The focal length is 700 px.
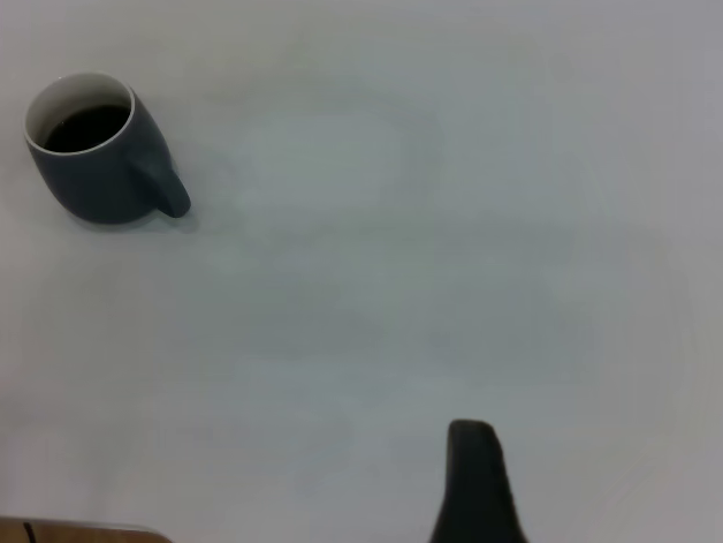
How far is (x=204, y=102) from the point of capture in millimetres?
615

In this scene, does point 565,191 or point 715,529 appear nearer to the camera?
point 715,529

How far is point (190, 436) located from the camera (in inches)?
18.51

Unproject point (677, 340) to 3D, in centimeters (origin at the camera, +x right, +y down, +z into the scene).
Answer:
(22.5, 4.9, 50.5)

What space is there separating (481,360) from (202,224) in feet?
0.788

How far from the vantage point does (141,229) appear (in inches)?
21.67

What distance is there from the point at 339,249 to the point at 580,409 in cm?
20.9

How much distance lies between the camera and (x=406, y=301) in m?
0.520

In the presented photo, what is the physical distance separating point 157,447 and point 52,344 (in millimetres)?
114

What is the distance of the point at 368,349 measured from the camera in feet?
1.643

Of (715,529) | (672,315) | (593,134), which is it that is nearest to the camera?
(715,529)

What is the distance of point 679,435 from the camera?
472 mm

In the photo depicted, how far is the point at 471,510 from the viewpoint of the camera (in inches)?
3.82

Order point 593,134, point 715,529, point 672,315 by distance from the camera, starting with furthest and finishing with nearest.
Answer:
point 593,134 > point 672,315 > point 715,529

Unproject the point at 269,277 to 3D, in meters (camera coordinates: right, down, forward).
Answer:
(-0.069, 0.004, 0.530)

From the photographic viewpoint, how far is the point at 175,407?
480 millimetres

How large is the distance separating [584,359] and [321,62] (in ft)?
1.136

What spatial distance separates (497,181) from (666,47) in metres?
0.222

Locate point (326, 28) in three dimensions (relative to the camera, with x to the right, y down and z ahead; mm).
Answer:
(-33, -227, 659)

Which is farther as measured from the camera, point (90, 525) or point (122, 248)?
point (122, 248)

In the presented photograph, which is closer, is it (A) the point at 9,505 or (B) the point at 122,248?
(A) the point at 9,505

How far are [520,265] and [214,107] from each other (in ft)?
0.967

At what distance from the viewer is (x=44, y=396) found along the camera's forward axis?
1.588 ft
